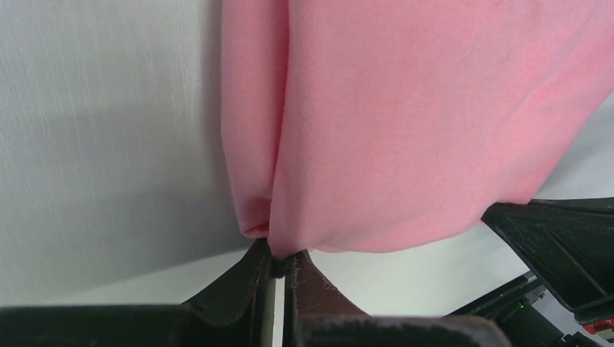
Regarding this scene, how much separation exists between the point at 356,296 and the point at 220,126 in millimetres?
163

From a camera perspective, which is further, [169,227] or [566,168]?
[566,168]

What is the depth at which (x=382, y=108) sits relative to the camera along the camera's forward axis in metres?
0.129

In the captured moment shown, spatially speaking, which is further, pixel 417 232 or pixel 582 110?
pixel 582 110

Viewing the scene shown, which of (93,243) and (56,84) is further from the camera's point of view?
(93,243)

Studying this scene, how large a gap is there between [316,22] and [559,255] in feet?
0.705

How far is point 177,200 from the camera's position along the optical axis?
114 millimetres

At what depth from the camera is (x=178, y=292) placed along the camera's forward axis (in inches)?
5.48

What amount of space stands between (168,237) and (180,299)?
0.121ft

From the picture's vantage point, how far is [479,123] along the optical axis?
16.5 centimetres

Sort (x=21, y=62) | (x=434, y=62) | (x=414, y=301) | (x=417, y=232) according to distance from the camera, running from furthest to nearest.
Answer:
(x=414, y=301), (x=417, y=232), (x=434, y=62), (x=21, y=62)

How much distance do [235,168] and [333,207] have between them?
0.147 ft

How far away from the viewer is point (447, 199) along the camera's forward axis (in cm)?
18.9

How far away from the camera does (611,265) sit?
0.652 feet

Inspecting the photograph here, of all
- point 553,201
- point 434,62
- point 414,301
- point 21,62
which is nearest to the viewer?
point 21,62

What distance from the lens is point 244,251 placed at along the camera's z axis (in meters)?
0.146

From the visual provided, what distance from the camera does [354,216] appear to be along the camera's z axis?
0.491ft

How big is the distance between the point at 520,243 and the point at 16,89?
0.863 feet

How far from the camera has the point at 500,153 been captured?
190mm

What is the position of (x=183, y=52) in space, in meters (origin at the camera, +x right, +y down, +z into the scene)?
(-0.032, -0.031, 0.090)

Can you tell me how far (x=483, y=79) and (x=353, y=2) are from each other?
0.256ft

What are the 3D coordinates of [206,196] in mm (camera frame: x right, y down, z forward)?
(-35, 8, 120)

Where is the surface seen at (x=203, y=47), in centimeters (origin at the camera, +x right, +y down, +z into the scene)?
(-2.8, -3.3, 9.2)
